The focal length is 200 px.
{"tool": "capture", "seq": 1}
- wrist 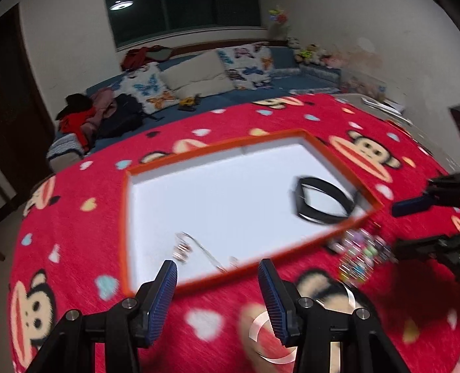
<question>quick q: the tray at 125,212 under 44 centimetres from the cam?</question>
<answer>Yes</answer>
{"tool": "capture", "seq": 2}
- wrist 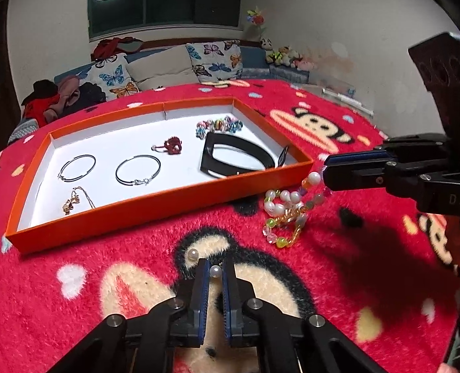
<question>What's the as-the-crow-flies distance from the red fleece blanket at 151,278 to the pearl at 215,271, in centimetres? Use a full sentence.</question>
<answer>The segment joining the red fleece blanket at 151,278 and the pearl at 215,271 has a length of 4.4 centimetres.</answer>
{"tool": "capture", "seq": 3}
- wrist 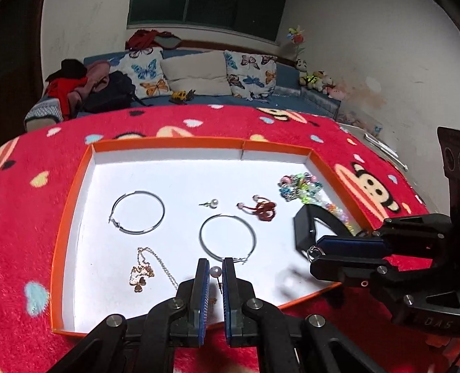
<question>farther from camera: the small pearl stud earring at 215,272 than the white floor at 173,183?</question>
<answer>No</answer>
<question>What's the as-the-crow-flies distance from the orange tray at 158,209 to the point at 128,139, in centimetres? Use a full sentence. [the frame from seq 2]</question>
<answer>The real-world distance between the orange tray at 158,209 and the point at 128,139 is approximately 14.7 centimetres.</answer>
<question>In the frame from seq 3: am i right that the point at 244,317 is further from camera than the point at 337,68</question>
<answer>No</answer>
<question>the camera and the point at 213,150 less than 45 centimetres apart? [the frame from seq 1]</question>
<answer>Yes</answer>
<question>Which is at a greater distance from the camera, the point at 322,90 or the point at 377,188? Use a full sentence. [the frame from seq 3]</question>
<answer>Looking at the point at 322,90 and the point at 377,188, the one further back is the point at 322,90.</answer>
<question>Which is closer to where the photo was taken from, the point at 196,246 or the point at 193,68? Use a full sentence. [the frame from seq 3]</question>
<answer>Looking at the point at 196,246 and the point at 193,68, what sits nearer the lens is the point at 196,246.</answer>
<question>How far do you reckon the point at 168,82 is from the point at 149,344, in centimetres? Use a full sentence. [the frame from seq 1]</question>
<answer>The point at 149,344 lies at a distance from the point at 168,82 of about 177.8 centimetres.</answer>
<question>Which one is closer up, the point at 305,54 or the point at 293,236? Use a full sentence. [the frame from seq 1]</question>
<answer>In the comparison between the point at 305,54 and the point at 293,236, the closer to the camera is the point at 293,236.</answer>
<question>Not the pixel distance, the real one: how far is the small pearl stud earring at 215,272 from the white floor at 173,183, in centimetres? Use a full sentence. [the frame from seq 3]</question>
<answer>The 3D distance between the small pearl stud earring at 215,272 and the white floor at 173,183 comes to 11.3 centimetres.</answer>
